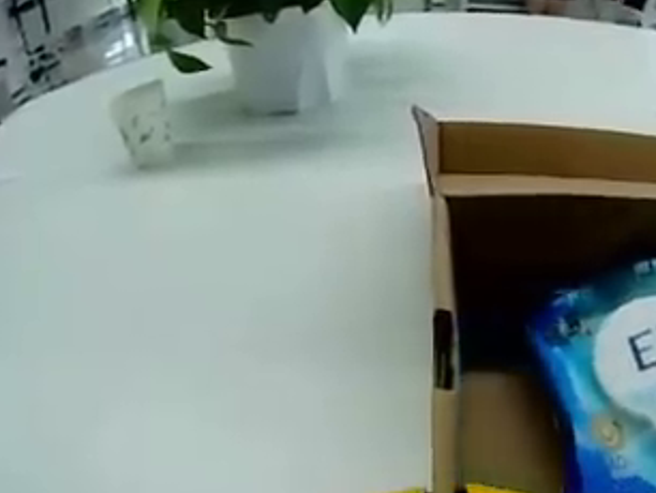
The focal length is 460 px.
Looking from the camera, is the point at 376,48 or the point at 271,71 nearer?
the point at 271,71

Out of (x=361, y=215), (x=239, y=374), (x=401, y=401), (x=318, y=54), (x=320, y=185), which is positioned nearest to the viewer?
(x=401, y=401)

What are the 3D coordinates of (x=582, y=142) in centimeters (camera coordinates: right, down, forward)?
(18.2, -8.2, 29.0)

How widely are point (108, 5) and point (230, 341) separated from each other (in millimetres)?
5723

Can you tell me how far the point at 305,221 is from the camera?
34.4cm

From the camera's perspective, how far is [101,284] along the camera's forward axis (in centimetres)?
34.4

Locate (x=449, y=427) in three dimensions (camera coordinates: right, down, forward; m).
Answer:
(0.032, 0.049, 0.113)

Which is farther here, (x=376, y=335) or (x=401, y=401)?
(x=376, y=335)

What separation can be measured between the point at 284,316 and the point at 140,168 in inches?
12.95

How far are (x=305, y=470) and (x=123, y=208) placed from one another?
13.51 inches

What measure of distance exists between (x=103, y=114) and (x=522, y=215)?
80.4cm

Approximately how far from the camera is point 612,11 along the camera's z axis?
2124mm

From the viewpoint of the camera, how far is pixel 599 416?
0.470ft

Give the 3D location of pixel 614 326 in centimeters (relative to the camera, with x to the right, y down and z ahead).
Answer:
(12.0, 3.3, 16.1)

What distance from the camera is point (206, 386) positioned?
0.799ft

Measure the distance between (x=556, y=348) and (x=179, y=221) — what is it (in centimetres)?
32.0

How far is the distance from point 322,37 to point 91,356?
1.254 feet

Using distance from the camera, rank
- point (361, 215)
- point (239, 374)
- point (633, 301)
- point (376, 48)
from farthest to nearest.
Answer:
point (376, 48) → point (361, 215) → point (239, 374) → point (633, 301)

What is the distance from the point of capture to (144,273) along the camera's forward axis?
340 millimetres

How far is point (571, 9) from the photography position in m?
2.29

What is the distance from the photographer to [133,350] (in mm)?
279

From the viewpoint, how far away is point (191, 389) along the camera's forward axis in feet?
0.80
